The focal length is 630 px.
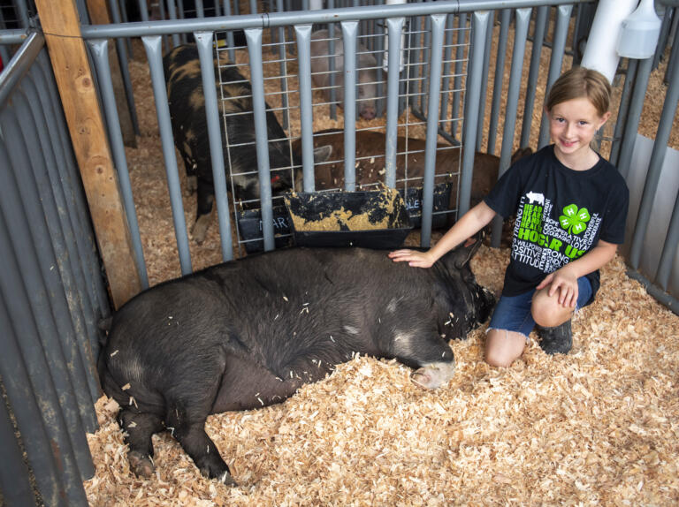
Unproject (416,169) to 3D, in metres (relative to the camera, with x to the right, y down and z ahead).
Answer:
(0.52, -0.57, 4.21)

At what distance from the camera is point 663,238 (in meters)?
3.44

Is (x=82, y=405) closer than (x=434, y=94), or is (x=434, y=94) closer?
(x=82, y=405)

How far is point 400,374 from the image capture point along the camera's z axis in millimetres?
2879

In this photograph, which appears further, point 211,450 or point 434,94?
point 434,94

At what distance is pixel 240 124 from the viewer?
162 inches

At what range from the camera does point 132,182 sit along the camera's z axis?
4.84 meters

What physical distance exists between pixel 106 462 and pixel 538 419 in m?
1.77

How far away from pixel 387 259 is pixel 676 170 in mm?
1624

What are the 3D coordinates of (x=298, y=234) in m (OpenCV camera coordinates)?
(-0.20, -0.09, 3.00)

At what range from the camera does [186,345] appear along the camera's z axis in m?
2.54

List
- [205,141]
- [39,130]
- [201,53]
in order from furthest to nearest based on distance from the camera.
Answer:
[205,141] → [201,53] → [39,130]

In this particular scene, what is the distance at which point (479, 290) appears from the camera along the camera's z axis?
3246mm

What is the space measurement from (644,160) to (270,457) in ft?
8.32

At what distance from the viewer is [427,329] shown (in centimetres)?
292

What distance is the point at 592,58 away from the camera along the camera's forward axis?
3166 millimetres

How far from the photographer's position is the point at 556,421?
2656 mm

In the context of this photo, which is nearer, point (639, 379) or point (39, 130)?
point (39, 130)

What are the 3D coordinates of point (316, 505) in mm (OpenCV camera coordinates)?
(-86, 924, 2289)

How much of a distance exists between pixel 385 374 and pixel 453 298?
522mm

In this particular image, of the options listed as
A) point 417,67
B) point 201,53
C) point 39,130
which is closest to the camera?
point 39,130

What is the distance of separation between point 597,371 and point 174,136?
3.23 m

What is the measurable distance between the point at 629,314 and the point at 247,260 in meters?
2.01
